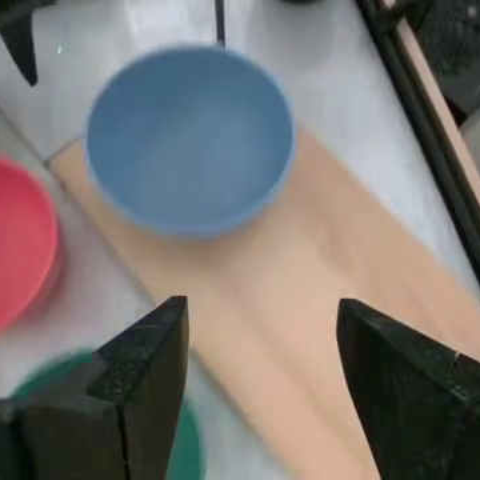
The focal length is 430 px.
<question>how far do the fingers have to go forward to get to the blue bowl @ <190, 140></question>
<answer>27.1 centimeters</answer>
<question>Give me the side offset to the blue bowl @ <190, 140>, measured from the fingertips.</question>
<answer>left by 4.0 centimeters</answer>
